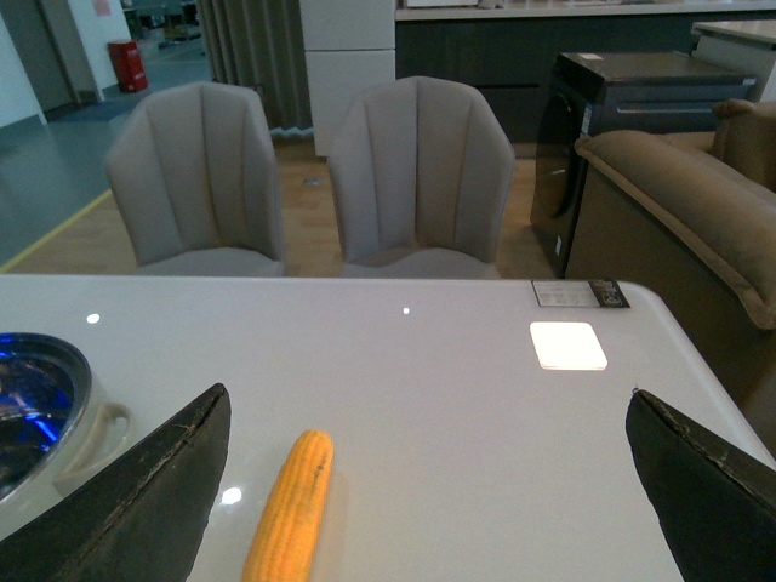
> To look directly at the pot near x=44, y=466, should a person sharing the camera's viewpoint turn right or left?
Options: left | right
left
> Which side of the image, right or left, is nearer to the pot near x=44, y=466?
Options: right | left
left
